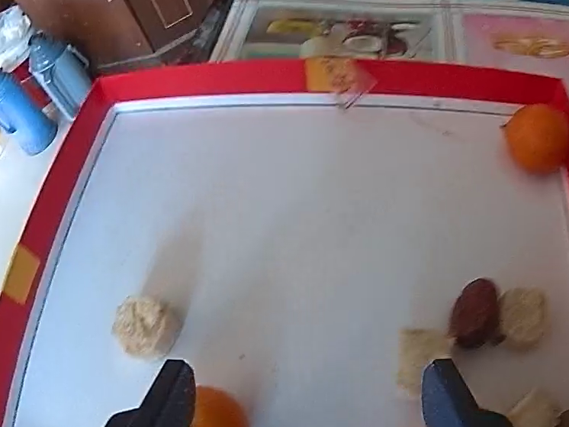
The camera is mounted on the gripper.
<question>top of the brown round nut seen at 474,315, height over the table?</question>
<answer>16 mm</answer>
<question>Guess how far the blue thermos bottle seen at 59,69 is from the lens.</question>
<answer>1278 mm</answer>
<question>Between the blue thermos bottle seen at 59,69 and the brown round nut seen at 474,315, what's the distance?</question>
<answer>1533 mm</answer>
